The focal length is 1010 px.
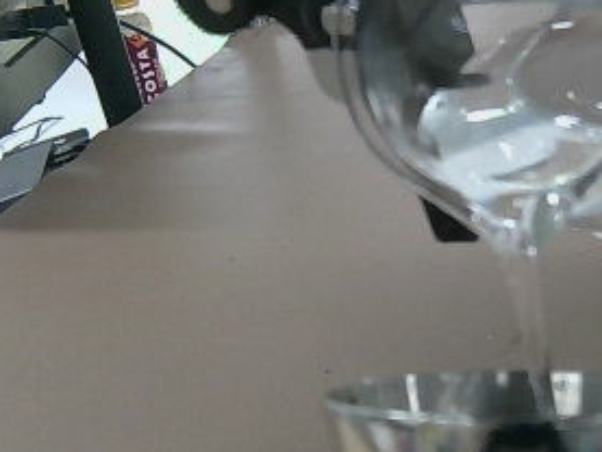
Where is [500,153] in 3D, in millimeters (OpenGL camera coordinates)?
(26, 10, -130)

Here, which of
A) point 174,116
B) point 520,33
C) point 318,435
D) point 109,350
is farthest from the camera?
point 174,116

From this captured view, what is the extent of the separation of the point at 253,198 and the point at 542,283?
0.905ft

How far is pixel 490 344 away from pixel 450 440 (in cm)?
43.0

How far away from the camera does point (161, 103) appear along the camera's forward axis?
1070 mm

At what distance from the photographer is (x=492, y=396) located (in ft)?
0.471

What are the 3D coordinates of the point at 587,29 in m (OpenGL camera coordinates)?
(0.036, 0.025, -0.125)

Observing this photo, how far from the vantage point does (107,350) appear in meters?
0.601

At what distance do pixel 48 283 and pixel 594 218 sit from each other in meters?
0.611

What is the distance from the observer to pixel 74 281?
0.701 meters

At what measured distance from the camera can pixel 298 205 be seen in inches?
29.41

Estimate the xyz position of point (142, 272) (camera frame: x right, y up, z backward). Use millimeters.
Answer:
(-104, -31, -694)

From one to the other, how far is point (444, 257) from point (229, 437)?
195 millimetres

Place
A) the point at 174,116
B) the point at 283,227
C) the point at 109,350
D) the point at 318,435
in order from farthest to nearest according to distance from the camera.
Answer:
the point at 174,116 > the point at 283,227 > the point at 109,350 > the point at 318,435

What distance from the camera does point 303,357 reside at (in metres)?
0.549

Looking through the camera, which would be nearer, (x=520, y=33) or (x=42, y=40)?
(x=520, y=33)

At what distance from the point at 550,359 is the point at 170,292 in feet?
0.875

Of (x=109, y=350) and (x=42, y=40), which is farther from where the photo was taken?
(x=42, y=40)

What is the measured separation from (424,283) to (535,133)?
1.542 feet

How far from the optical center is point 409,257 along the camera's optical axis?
0.632 m

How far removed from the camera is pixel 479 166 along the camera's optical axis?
132 mm

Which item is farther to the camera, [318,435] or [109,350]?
[109,350]

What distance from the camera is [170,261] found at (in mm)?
699
